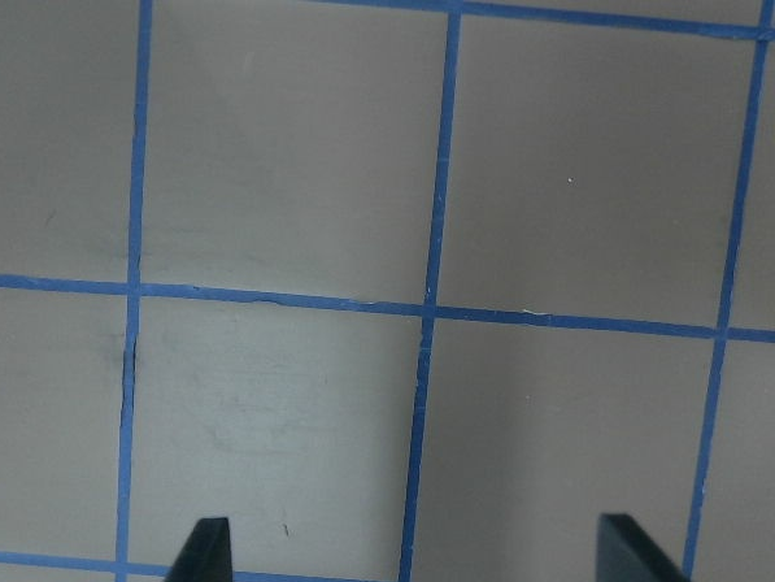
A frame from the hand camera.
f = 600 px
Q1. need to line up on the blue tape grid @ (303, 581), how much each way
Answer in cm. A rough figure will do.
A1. 6 to the left; 21 down

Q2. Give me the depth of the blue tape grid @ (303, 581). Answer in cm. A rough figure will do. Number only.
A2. 51

